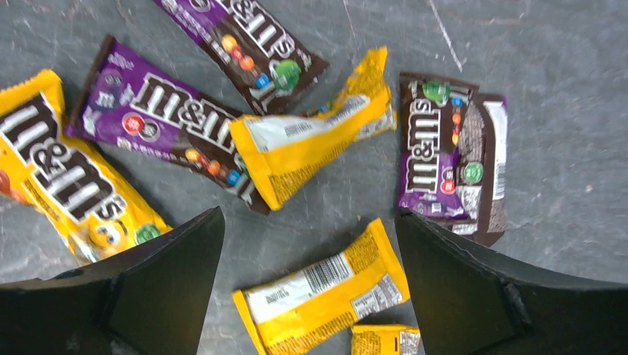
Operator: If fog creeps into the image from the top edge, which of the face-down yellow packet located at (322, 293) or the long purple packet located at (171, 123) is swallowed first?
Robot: The long purple packet
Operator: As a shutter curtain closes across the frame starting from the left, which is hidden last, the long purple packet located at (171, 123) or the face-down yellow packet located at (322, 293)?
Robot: The face-down yellow packet
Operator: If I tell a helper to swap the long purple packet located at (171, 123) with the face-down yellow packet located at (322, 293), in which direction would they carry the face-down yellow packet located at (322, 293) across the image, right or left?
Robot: Left
